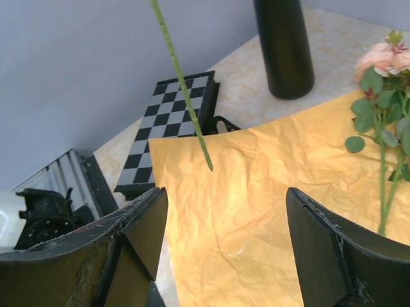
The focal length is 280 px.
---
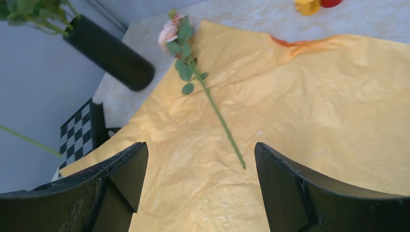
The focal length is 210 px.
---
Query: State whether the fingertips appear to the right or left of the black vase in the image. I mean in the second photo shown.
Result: right
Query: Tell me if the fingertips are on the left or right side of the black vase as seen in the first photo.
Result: left
